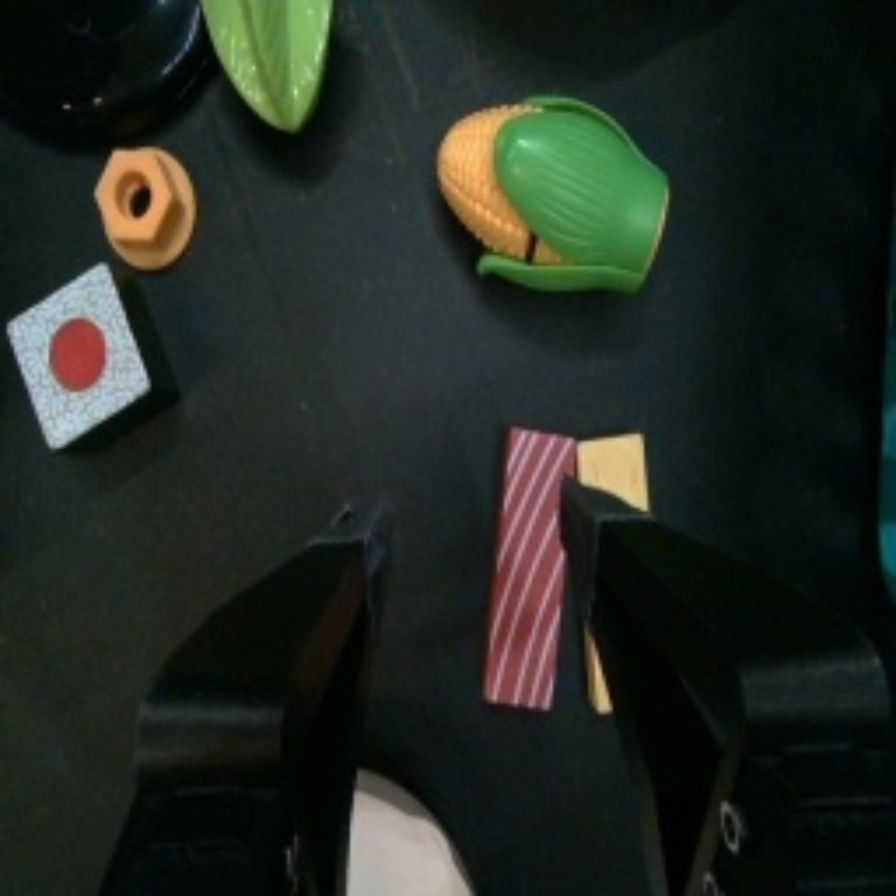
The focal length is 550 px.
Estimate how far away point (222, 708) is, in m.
0.073
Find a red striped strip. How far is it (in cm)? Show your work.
Location: (530, 565)
Edges: (493, 566), (560, 571)
Apparent span = √((560 − 493)² + (571 − 566)²) = 67 px
True span ≈ 2.4 cm
Distance from the camera = focal length × true span / apparent span = 550 × 2.4 / 67 = 19.7 cm
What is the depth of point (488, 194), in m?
0.182
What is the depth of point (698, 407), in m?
0.210
